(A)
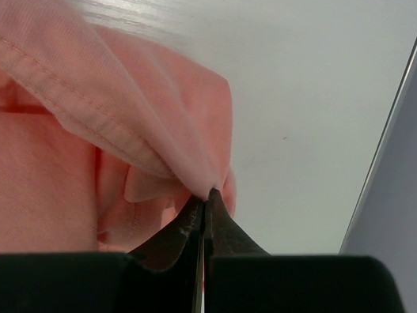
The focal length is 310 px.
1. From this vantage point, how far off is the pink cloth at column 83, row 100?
Approx. 0.127 meters.
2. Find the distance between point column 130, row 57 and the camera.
Approx. 0.143 meters.
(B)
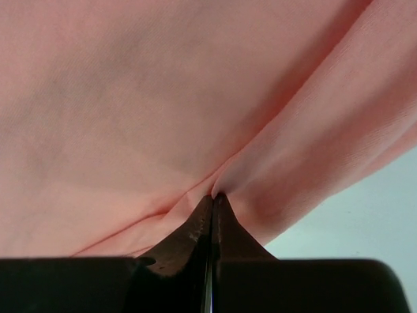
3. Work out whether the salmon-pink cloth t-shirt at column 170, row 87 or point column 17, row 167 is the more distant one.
Point column 17, row 167.
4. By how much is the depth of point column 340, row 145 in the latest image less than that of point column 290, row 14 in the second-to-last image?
0.056 meters.
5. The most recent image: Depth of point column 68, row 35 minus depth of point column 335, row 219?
Approx. -0.089 meters.
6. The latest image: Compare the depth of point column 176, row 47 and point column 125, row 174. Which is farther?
Point column 125, row 174.
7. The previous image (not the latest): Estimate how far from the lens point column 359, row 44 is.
Approx. 0.221 meters.
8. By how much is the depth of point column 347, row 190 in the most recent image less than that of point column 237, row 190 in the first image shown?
0.060 meters.
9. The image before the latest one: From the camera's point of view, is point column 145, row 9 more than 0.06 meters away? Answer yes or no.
Yes.
